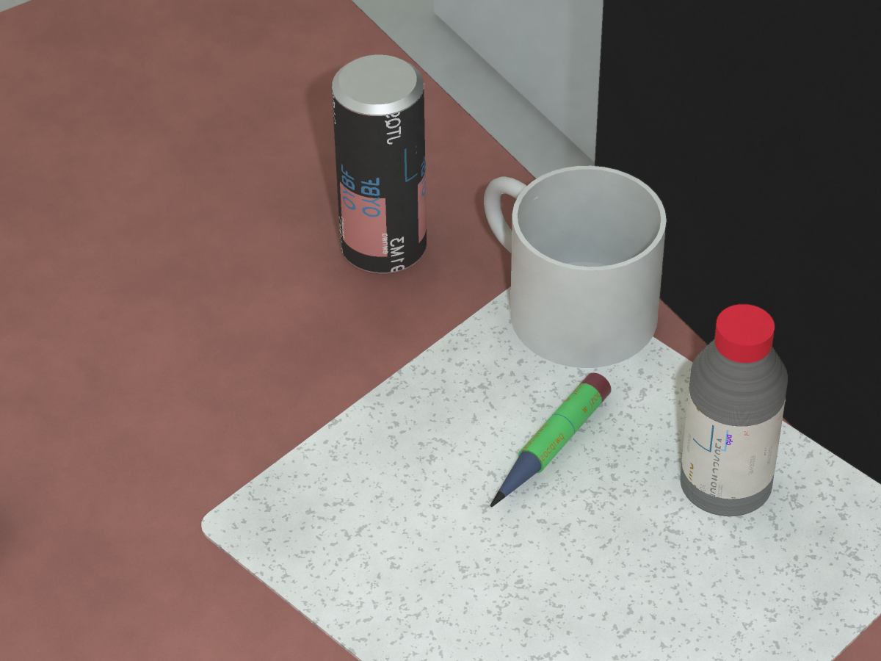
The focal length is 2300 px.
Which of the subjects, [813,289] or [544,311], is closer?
[544,311]

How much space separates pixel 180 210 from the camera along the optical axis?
144.4cm

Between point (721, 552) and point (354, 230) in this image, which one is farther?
point (354, 230)

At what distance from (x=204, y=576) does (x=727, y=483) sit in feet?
0.941

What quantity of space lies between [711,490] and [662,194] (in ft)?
2.577

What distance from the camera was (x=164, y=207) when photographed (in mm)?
1446

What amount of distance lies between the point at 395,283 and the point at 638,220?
0.154m

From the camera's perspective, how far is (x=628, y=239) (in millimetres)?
1372

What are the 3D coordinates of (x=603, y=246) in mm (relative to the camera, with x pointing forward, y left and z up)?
(1387, -98, 51)

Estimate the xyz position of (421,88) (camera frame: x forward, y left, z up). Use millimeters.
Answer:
(1321, 11, 139)

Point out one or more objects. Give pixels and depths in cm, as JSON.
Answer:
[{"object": "bottle", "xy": [734, 415], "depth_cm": 120.5}, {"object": "mug", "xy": [583, 235], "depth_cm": 138.4}]

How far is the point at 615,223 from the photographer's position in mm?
1370

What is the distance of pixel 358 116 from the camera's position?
4.299ft

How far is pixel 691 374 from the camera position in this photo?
4.001 ft

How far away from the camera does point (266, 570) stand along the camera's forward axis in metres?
1.241

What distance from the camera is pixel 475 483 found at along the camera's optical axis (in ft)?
4.207

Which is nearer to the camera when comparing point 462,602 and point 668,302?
point 462,602

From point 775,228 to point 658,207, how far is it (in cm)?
57.0
